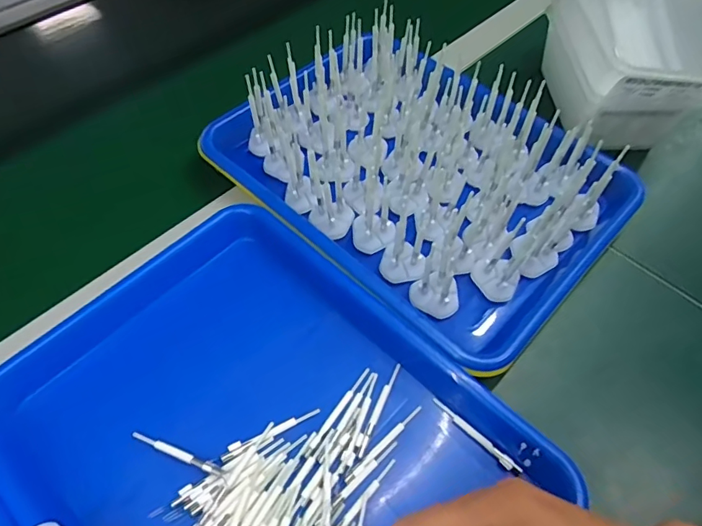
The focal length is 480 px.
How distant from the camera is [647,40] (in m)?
0.453

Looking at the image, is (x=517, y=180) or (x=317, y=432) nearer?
(x=317, y=432)

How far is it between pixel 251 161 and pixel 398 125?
0.143 m

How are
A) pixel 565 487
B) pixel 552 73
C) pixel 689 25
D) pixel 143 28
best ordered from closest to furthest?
pixel 565 487 < pixel 689 25 < pixel 552 73 < pixel 143 28

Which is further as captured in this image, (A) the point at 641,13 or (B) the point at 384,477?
(A) the point at 641,13

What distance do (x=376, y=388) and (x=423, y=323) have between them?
57 millimetres

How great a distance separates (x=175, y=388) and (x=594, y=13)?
1.474 ft

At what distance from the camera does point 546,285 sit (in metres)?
0.373

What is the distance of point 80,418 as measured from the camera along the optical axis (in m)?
0.331

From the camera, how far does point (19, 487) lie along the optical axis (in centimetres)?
28.8

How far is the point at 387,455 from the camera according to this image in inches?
12.34

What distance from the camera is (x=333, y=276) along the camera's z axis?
0.365 metres

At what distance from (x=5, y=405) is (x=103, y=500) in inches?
3.63

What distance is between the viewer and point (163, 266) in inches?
14.82

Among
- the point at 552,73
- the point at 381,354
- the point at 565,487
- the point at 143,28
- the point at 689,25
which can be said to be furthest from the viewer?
the point at 143,28

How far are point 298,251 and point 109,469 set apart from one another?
19.7cm

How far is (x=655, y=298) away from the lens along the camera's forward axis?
39.8 cm

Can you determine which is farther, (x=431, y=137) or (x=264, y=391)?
(x=431, y=137)

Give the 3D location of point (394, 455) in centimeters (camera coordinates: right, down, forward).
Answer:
(2.9, 12.6, 31.4)

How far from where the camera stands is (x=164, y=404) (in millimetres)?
354

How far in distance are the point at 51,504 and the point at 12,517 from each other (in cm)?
1.9

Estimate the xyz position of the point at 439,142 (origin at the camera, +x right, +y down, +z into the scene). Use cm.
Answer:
(8.2, -11.1, 44.3)

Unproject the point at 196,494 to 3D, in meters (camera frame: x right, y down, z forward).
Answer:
(-0.096, 0.144, 0.297)
